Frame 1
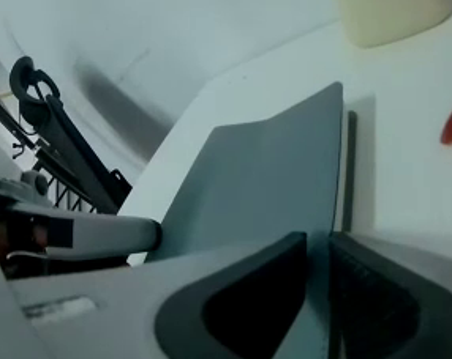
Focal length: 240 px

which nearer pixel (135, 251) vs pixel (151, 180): pixel (135, 251)
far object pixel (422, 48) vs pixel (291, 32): pixel (291, 32)
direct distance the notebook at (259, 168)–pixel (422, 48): 180 millimeters
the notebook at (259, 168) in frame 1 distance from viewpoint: 167 millimeters
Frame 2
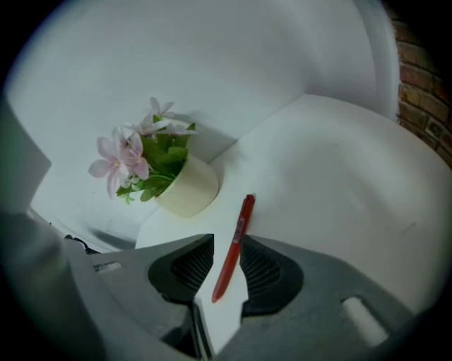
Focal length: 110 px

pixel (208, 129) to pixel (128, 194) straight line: 216 millimeters
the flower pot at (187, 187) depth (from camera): 177 millimeters
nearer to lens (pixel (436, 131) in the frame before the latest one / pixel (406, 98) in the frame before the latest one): pixel (436, 131) in the frame before the latest one
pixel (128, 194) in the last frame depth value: 134 millimeters
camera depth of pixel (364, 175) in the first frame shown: 133 millimeters
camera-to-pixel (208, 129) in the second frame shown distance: 245 millimeters
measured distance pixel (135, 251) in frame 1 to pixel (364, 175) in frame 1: 163 millimeters
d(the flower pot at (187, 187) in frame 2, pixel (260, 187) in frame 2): 120 millimeters
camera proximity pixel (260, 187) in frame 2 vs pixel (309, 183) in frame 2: pixel (309, 183) in frame 2
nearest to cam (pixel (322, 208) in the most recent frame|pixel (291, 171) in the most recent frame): pixel (322, 208) in the most recent frame
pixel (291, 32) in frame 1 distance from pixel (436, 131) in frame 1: 336 millimeters
